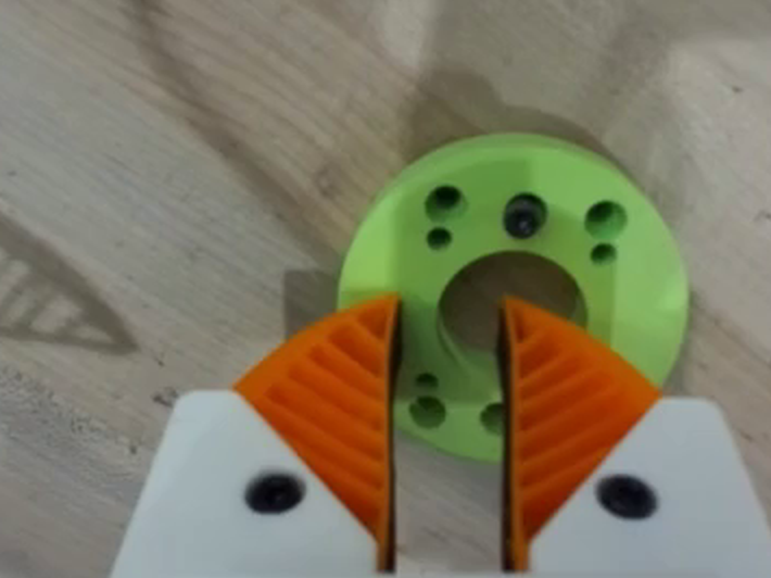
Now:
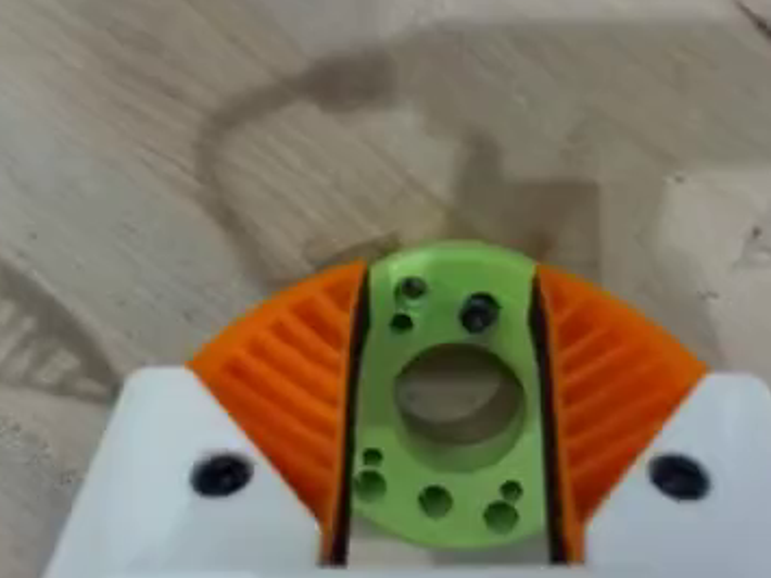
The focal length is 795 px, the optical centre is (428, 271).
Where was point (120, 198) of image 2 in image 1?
[106, 128]
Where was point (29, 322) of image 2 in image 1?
[20, 269]
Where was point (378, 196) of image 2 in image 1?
[397, 118]
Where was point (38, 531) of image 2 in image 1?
[53, 478]
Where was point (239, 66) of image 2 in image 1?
out of view
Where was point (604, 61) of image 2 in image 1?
out of view
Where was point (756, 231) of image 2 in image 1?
out of view
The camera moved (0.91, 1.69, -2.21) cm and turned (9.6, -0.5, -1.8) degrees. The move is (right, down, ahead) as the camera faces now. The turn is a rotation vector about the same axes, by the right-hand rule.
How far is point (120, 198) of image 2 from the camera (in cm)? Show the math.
Match in image 1: (106, 128)
Lens distortion: small
With the camera's turn undone = (106, 128) rotated by (-9.6, 0.5, 1.8) degrees = (122, 253)
Shift in y = 253 − 198 = 55 px
Pixels from centre = 253 − 271 = -18 px
Depth = (focal length × move down − pixels from centre × move ahead) ÷ shift = (795 × 1.69 − (-18) × (-2.21)) ÷ 55 = (1343.55 − 39.78) ÷ 55 = 1303.77 ÷ 55 = 23.7 cm
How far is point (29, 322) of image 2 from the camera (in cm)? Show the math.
Match in image 1: (20, 269)
Lens distortion: small
With the camera's turn undone = (20, 269) rotated by (-9.6, 0.5, 1.8) degrees = (22, 390)
Shift in y = 390 − 322 = 68 px
Pixels from centre = 390 − 271 = 119 px
Depth = (focal length × move down − pixels from centre × move ahead) ÷ shift = (795 × 1.69 − 119 × (-2.21)) ÷ 68 = (1343.55 − (-262.99)) ÷ 68 = 1606.54 ÷ 68 = 23.6 cm
